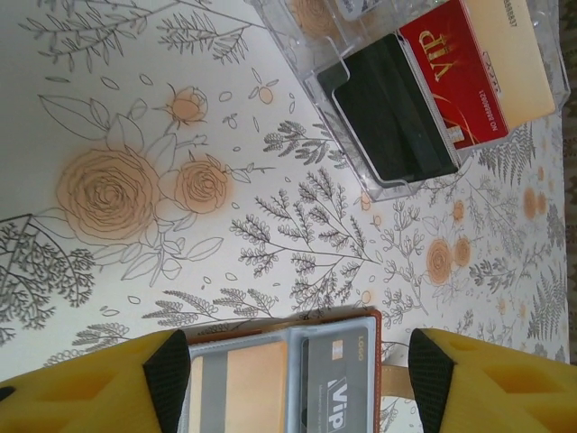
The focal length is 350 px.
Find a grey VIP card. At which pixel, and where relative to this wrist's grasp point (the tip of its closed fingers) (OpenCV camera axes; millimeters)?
(347, 389), offset (33, 71, 121)

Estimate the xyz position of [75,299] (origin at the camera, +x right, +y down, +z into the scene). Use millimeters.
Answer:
(-87, 33, 140)

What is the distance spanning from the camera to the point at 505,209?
0.387 meters

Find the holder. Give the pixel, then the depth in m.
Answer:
(297, 380), 0.193 m

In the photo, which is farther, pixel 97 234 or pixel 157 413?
pixel 97 234

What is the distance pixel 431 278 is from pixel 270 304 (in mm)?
163

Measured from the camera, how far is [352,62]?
0.661ft

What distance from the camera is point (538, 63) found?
196 millimetres

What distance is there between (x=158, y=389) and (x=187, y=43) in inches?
6.14

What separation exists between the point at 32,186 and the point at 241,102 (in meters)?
0.103

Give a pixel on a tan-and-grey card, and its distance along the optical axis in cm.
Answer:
(239, 389), 17.2 cm

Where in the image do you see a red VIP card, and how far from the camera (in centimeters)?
(455, 73), 19.7 centimeters

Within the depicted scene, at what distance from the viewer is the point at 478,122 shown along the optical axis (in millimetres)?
207

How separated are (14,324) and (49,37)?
0.110 metres

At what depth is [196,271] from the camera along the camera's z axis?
0.171m

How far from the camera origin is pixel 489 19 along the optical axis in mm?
190

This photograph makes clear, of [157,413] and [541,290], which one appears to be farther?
[541,290]

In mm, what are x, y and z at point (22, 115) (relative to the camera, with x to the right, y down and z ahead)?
(-101, -38, 131)

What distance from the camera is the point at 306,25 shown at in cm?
21.6

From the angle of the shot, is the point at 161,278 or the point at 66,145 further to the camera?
the point at 161,278

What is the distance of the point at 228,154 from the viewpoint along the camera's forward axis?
18.3cm

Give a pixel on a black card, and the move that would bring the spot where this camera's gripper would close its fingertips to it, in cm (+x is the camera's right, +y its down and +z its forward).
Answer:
[392,112], offset (5.8, -9.6, 11.4)
